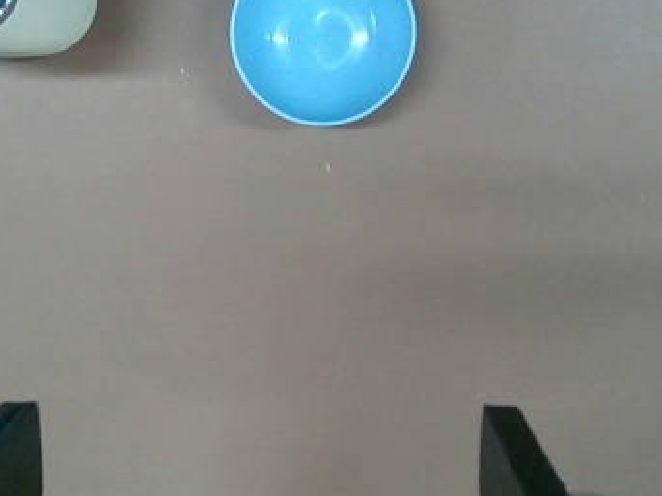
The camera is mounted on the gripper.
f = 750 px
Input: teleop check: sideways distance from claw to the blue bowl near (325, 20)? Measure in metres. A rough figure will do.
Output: right 0.02 m
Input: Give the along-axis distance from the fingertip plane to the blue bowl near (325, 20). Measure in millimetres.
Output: 427 mm
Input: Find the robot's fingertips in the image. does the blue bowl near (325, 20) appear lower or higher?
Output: higher
